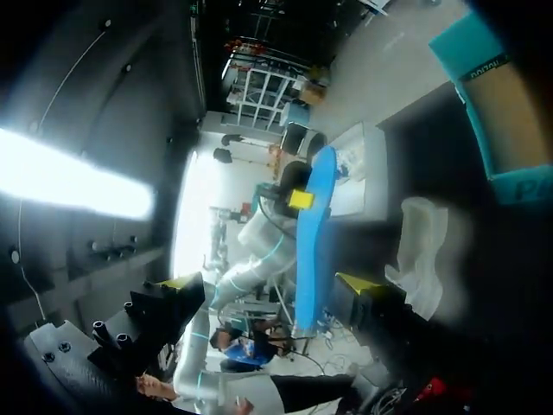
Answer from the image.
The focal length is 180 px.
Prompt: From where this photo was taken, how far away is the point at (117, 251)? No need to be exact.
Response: 255cm.

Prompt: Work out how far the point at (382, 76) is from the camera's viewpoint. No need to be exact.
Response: 128cm.

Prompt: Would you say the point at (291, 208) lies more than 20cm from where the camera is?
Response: Yep.

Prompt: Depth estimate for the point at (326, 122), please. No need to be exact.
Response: 260cm.

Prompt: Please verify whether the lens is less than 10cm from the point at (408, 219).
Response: Nope.

